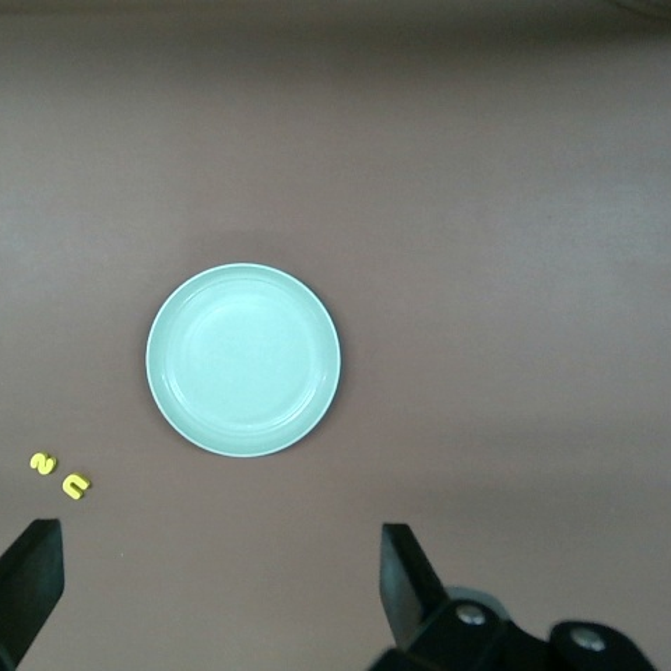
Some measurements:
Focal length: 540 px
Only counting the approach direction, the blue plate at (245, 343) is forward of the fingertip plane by 16.3 in.
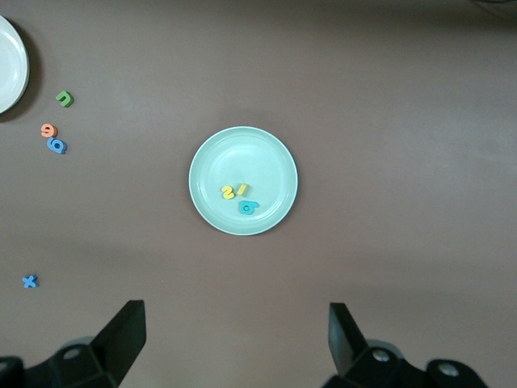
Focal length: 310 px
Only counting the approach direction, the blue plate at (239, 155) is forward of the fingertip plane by 17.2 in.
